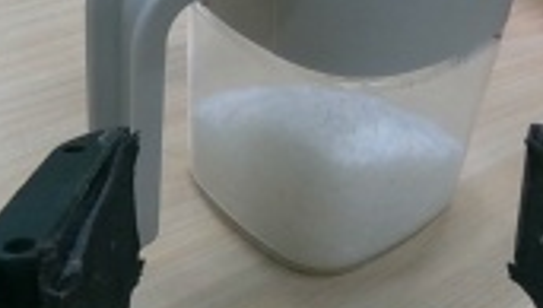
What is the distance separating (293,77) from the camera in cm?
15.6

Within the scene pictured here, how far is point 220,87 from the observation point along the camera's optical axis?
0.177 m

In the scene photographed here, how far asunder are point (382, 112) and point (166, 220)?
0.266ft

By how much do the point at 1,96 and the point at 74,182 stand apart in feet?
0.650

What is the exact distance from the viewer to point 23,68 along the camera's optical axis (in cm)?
27.8

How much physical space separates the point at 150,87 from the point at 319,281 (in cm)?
8.1

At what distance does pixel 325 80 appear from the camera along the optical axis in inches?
6.02

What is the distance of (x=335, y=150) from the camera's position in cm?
16.7

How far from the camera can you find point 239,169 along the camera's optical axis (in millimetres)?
186

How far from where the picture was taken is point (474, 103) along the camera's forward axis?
18.8 centimetres

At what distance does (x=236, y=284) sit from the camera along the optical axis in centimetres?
19.1

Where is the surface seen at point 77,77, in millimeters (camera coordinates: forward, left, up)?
(272, 77, 30)

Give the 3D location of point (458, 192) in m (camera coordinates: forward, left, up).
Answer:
(0.222, -0.060, -0.012)

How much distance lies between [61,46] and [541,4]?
226mm

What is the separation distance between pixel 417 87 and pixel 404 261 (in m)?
0.061

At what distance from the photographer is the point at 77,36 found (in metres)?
0.299

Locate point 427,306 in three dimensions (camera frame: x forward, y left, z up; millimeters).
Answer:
(186, -42, -41)
